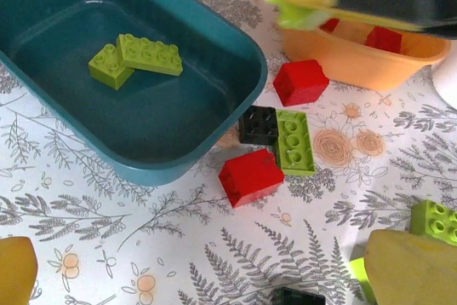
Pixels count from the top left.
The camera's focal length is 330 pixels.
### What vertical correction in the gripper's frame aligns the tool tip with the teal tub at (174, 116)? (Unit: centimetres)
down by 5.4 cm

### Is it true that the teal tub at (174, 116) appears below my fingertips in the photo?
no

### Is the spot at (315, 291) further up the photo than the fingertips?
no

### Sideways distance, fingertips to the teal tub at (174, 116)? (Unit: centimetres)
left by 2.0 cm

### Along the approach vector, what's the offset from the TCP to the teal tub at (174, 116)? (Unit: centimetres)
21.8 cm

